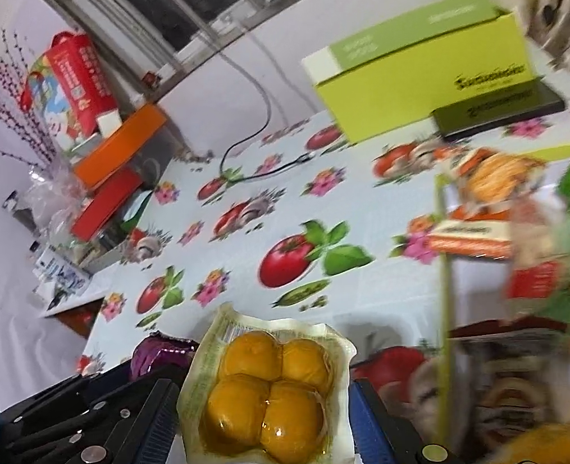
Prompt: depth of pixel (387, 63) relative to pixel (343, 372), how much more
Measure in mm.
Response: ~234 mm

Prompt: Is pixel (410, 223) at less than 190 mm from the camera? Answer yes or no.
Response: No

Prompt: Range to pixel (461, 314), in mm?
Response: ~195 mm

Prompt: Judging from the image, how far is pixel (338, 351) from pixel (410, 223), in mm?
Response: ~182 mm

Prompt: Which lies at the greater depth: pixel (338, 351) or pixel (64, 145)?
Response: Pixel (64, 145)

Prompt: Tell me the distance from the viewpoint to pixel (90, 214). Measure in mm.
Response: ~703 mm

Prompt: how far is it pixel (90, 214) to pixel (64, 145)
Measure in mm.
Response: ~274 mm

